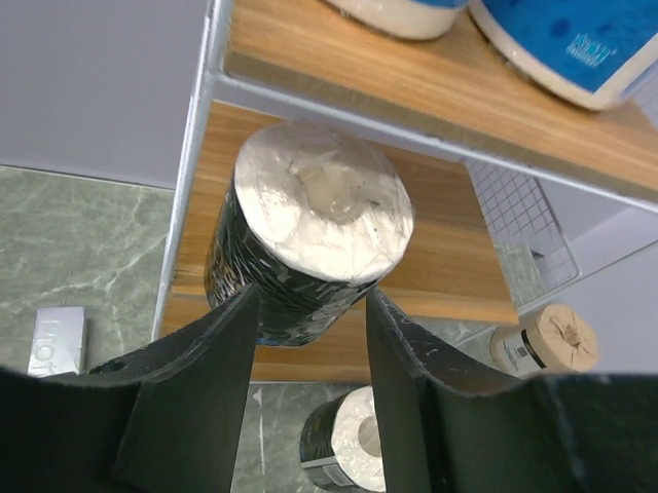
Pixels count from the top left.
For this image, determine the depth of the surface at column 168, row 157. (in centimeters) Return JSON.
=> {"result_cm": 53.7}
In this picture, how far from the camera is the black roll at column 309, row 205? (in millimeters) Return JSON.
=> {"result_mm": 191}
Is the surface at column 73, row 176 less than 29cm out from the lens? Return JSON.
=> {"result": false}
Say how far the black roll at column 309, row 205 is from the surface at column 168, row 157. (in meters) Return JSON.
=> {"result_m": 0.416}
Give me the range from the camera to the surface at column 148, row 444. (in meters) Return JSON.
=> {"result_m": 0.061}
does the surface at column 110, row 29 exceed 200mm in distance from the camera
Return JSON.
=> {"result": true}
